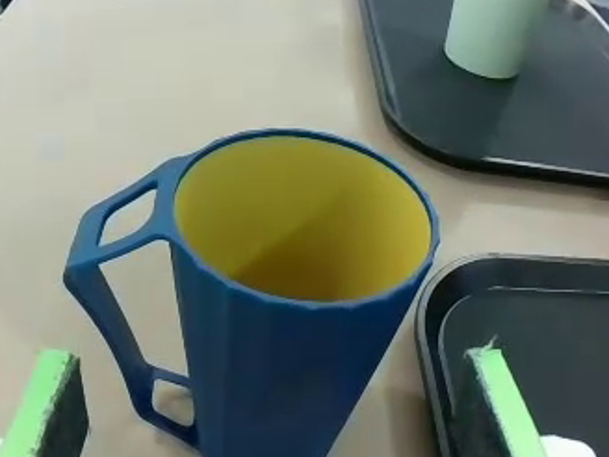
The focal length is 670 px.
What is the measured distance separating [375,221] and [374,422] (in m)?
0.10

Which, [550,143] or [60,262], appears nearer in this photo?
[60,262]

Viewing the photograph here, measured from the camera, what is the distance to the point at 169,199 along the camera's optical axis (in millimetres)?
182

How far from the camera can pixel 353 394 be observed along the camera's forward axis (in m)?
0.21

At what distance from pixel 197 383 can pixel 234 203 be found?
0.196ft

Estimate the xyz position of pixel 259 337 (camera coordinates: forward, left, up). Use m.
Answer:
(0.172, 0.012, -0.028)

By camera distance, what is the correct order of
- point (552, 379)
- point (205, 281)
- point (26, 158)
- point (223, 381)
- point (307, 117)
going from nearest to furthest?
point (205, 281), point (223, 381), point (552, 379), point (26, 158), point (307, 117)

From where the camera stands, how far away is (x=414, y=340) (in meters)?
0.29

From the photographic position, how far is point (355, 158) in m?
0.21

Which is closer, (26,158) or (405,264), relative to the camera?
(405,264)

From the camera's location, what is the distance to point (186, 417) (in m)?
0.26

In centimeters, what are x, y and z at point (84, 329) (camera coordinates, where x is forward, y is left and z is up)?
(28.7, 9.8, -4.6)

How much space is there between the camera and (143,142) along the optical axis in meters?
0.39

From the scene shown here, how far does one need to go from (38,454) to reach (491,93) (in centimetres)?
45.7

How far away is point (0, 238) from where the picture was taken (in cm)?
31.7

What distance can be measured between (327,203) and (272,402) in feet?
0.23

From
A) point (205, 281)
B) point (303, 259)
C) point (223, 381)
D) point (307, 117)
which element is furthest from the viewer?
point (307, 117)

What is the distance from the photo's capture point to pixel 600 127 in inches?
19.17

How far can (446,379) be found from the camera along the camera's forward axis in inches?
11.40

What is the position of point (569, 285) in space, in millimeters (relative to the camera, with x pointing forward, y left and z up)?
(345, -144, -31)

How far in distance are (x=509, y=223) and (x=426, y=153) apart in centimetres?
7.2

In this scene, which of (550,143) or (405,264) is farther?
(550,143)

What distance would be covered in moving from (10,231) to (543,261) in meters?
0.28
